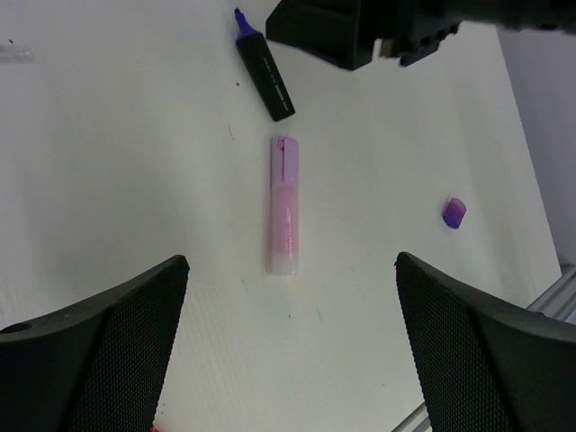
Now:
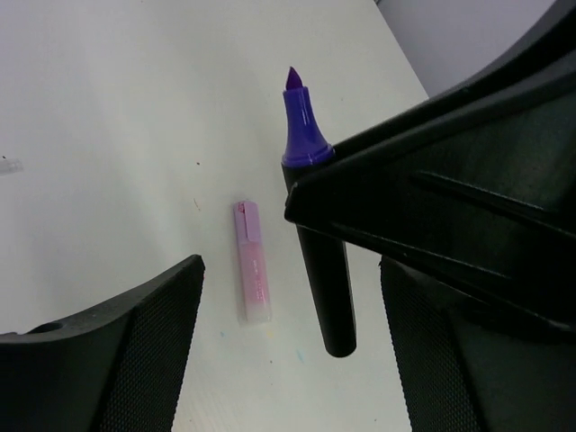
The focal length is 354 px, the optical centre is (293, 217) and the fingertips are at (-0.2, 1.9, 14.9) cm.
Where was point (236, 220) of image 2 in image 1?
[272, 159]
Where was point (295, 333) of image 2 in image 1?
[321, 289]
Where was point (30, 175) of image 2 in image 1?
[39, 67]
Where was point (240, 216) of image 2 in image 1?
[278, 154]
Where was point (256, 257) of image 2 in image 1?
[289, 204]
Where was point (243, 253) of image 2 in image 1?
[276, 197]
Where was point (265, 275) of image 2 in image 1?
[297, 225]
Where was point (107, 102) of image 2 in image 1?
out of view
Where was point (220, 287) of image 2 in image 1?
[247, 230]
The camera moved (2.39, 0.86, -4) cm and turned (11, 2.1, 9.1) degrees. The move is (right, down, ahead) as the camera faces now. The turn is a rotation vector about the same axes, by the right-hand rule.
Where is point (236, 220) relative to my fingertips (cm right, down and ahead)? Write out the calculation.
In image 1: (272, 159)
Lens distortion: small
With the camera's turn undone = (272, 159) rotated by (-11, -2.1, -9.1) degrees = (256, 232)
Disparity in x = 256 - 236 = 20 px
Pixels from centre = 256 - 293 = -37 px
Depth = (focal length × move right - pixels from centre × move ahead) / disparity = (354 × 2.39 - (-37) × (-4)) / 20 = (846.06 - 148) / 20 = 698.06 / 20 = 34.9 cm
Right of the camera = (x - centre x) × depth / focal length = (236 - 293) × 34.9 / 354 = -5.6 cm
Down from the camera = (y - centre y) × depth / focal length = (220 - 217) × 34.9 / 354 = 0.3 cm
Offset = (right, down, depth) - fingertips = (-5.6, 0.3, 34.9) - (-0.2, 1.9, 14.9) = (-5.4, -1.6, 20.0) cm
If I closed now, would that point be between the fingertips? no
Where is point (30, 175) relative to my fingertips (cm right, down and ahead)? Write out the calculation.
In image 1: (39, 67)
Lens distortion: small, but the parallax is too slight for a reliable depth
Estimated depth ≈ 26.1 cm
Right of the camera ≈ -19.7 cm
Down from the camera ≈ -3.2 cm
Offset = (right, down, depth) - fingertips = (-19.7, -3.2, 26.1) - (-0.2, 1.9, 14.9) = (-19.5, -5.1, 11.2) cm
If I closed now, would that point be between the fingertips? no
